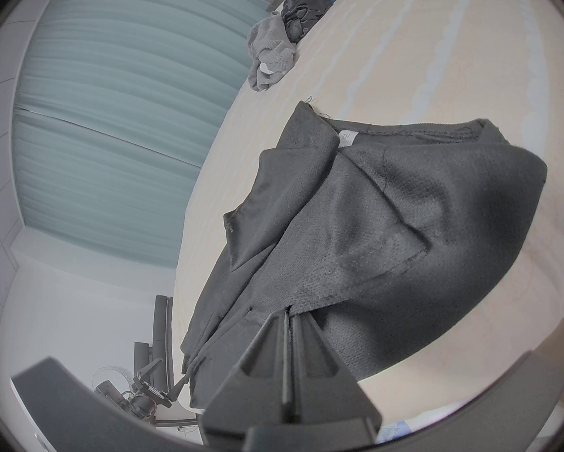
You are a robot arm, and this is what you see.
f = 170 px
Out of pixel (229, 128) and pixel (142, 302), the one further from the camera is pixel (142, 302).
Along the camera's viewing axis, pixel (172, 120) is 118 cm out.
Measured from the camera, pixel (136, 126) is 109 cm away.
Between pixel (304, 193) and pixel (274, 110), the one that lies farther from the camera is pixel (274, 110).
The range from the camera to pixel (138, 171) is 133 cm.
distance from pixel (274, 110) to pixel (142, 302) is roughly 273 cm
